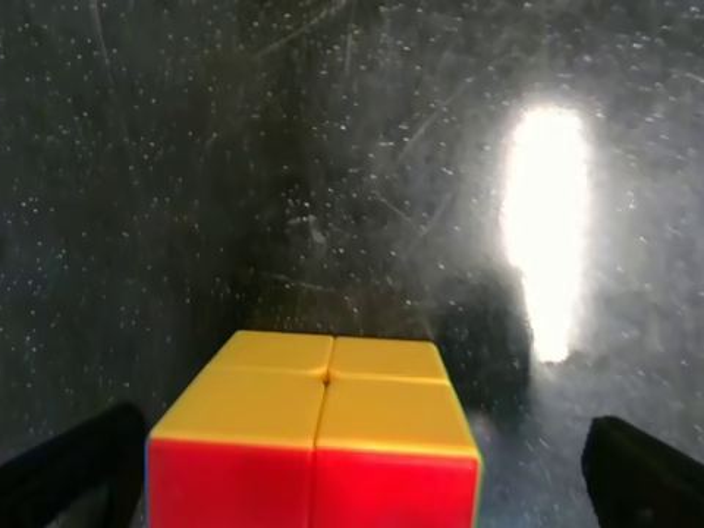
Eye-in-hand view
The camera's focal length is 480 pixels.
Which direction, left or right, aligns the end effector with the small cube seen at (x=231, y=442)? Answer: Hmm, left.
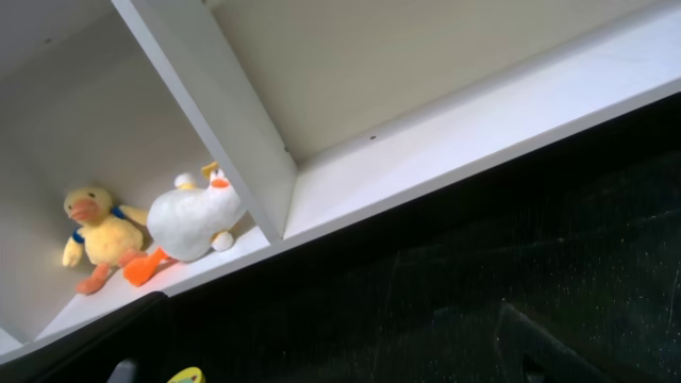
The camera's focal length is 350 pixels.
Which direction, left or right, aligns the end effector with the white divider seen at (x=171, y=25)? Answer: Hmm, left.
